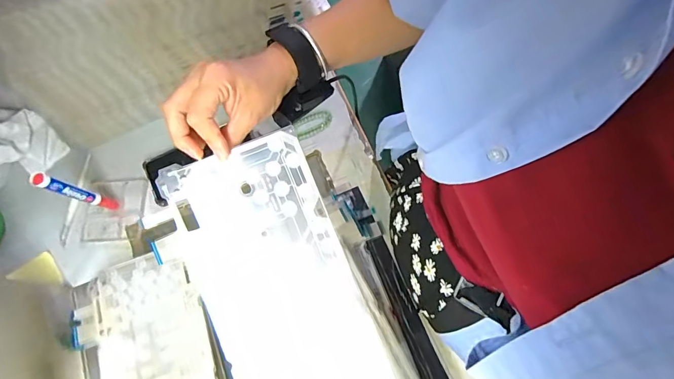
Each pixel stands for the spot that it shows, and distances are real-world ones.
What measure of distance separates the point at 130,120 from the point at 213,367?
38.5 cm

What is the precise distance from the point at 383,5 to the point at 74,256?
53.4 cm

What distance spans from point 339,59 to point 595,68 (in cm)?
25.6

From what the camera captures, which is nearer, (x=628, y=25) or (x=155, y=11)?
(x=628, y=25)

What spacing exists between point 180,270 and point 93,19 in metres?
0.338

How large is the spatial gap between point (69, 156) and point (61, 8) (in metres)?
0.227

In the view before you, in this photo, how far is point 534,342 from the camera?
20.7 cm

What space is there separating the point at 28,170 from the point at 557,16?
2.316 ft

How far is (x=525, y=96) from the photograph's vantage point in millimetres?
199

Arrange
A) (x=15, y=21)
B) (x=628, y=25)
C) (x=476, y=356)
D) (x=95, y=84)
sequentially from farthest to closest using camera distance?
(x=95, y=84) > (x=15, y=21) > (x=476, y=356) > (x=628, y=25)

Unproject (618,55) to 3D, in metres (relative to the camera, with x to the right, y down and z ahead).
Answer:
(0.120, -0.057, 0.165)

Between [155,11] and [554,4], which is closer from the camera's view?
[554,4]

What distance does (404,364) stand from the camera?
44.6 cm

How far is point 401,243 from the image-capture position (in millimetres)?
420

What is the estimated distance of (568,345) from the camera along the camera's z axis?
0.195 m

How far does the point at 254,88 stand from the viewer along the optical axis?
0.330 metres

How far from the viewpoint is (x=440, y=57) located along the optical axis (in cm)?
23.8

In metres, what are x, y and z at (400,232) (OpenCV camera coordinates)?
(0.069, 0.048, 0.423)

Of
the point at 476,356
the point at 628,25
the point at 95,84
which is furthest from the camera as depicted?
the point at 95,84

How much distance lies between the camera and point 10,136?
1.876ft

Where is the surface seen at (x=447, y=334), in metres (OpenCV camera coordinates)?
(0.116, 0.151, 0.403)

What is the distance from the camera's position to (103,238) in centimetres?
55.7

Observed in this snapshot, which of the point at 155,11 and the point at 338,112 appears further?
the point at 338,112
